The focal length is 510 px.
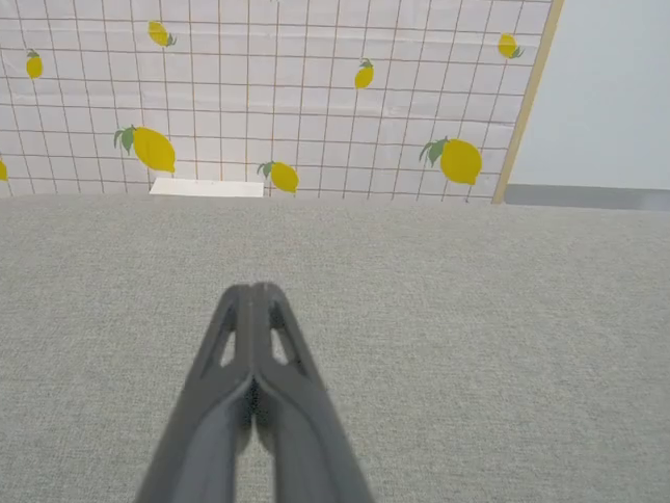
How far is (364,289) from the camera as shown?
0.367 m

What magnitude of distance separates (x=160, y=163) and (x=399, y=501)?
0.875 m

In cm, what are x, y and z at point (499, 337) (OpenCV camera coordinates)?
(10.1, 5.4, 34.0)

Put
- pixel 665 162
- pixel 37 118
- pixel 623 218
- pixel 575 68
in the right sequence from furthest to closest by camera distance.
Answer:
pixel 665 162, pixel 575 68, pixel 37 118, pixel 623 218

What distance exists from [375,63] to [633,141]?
68.9 centimetres

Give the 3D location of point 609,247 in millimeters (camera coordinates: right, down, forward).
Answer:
(222, -3, 464)

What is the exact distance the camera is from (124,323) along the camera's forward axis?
310mm

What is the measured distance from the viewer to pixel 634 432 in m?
0.292

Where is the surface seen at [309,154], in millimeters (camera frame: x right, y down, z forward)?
(-52, -191, 999)

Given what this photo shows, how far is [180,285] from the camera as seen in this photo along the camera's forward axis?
349mm

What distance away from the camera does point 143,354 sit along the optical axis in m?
0.290

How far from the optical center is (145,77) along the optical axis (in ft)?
2.882

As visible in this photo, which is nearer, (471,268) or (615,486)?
(615,486)

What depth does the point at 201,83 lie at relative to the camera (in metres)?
0.899

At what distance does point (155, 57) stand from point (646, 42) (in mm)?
984

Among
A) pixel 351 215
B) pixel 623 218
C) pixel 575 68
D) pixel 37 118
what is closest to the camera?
pixel 351 215

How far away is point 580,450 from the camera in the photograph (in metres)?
0.277

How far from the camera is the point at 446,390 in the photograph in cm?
29.7

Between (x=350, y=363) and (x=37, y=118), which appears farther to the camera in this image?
(x=37, y=118)

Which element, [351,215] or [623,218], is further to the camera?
[623,218]

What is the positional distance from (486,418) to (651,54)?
1.153 meters

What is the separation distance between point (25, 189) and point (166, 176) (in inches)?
11.93

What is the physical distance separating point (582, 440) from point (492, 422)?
44mm
